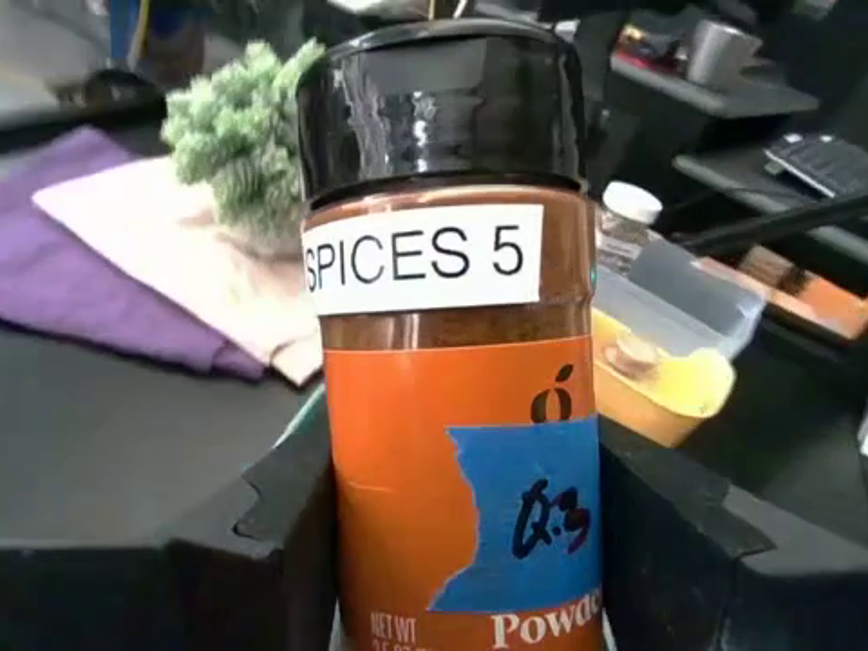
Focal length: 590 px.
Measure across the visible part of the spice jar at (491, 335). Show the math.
Actual size ≈ 3.7 cm
Edge pixels: (322, 342), (590, 332)
Size in pixels = √((590 − 322)² + (342 − 332)²) = 268 px
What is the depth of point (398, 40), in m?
0.07
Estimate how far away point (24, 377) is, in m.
0.31
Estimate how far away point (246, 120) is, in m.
0.35
